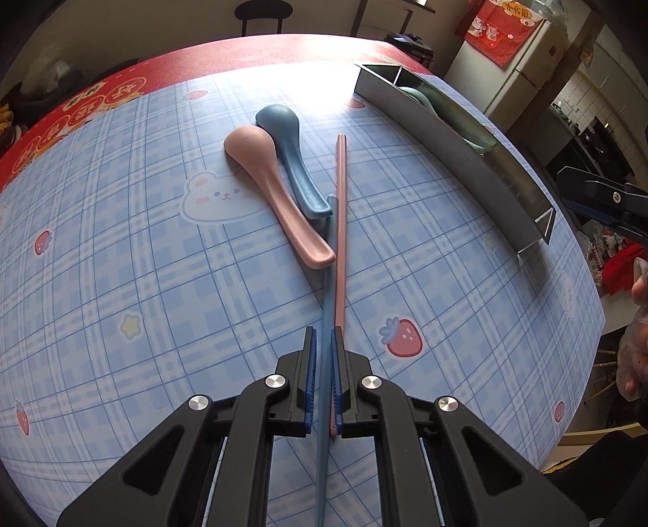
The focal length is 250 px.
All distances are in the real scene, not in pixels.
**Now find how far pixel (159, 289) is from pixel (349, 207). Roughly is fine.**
About 5 in.

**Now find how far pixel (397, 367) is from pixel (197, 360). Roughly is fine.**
About 4 in.

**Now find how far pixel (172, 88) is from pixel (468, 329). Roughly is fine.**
About 16 in.

